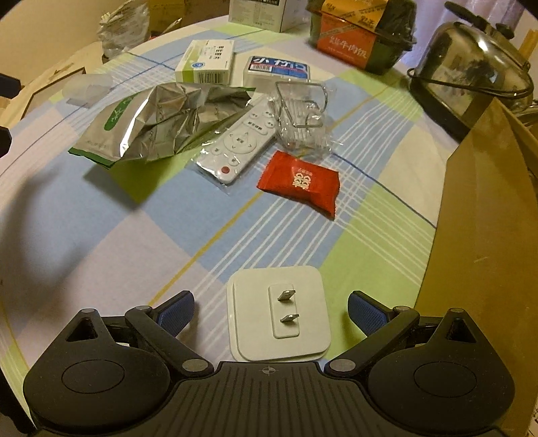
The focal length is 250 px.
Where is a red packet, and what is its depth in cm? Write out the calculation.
Position in the image: (288, 176)
Endpoints: (266, 166), (336, 196)
Size in pixels = sqrt((336 - 266)**2 + (196 - 166)**2) = 76 px
Real size ~ 6.7 cm
Depth = focal length * real size / size in pixels = 250 * 6.7 / 76 = 22.0 cm
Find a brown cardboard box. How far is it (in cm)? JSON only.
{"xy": [483, 266], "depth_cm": 11.2}
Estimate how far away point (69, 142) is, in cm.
21.3
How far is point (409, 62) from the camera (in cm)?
44.2
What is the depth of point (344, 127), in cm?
27.3
